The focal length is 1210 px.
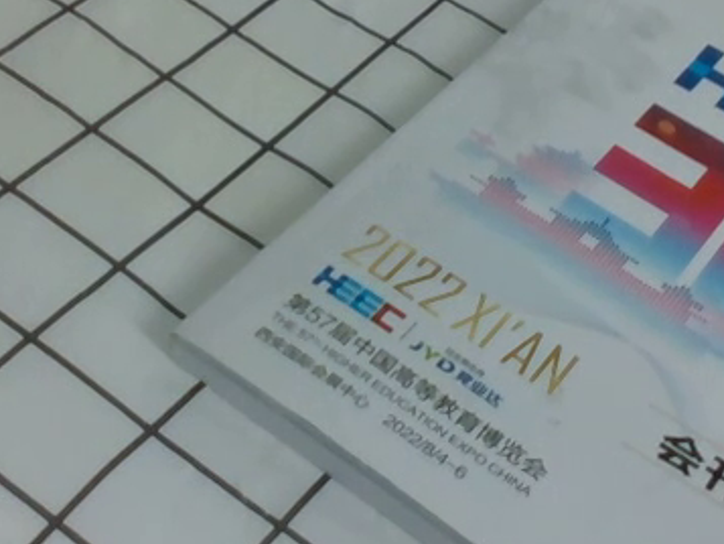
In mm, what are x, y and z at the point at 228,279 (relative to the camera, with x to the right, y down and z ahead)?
(-44, 2, 399)

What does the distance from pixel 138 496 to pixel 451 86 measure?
0.20 metres

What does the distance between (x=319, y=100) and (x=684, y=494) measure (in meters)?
0.20

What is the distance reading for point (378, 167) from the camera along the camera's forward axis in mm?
429

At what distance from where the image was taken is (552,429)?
1.213ft

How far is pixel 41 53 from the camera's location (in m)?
0.45

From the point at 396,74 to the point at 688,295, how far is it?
14.4 cm

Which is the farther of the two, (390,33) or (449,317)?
(390,33)

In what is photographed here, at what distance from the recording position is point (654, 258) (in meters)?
0.42

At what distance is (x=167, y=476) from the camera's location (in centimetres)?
34.8

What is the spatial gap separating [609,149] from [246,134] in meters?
0.13

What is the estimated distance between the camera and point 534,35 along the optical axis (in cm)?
49.3

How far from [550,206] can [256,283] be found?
0.367 ft

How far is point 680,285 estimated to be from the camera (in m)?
0.42

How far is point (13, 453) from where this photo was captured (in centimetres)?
34.3

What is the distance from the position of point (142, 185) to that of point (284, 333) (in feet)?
0.27

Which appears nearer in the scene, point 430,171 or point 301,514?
point 301,514

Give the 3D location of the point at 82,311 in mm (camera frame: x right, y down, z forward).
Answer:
(-88, 12, 379)

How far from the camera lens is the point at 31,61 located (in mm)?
447

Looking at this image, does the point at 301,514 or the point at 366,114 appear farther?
the point at 366,114

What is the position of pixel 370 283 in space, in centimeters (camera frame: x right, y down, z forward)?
(0.3, 0.4, 39.3)
